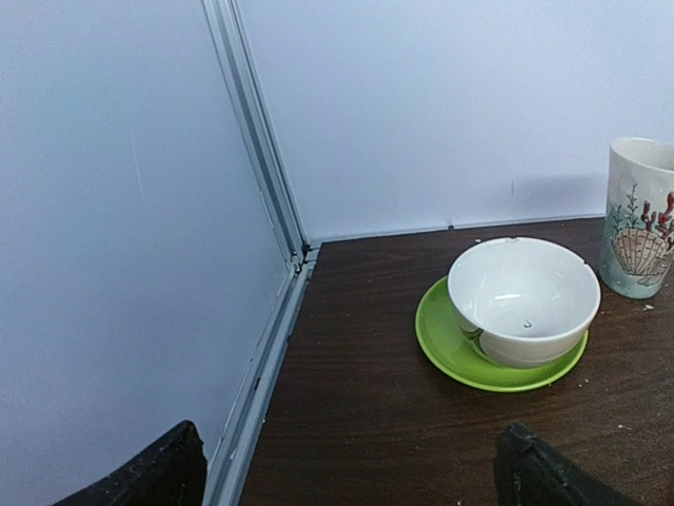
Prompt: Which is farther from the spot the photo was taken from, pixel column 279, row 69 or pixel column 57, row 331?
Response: pixel column 279, row 69

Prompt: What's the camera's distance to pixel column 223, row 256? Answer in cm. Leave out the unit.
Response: 33.8

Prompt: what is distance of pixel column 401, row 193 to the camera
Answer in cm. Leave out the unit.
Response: 45.9

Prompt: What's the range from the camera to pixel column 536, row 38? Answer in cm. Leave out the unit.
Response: 31.6

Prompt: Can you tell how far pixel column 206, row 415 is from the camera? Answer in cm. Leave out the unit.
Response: 26.2

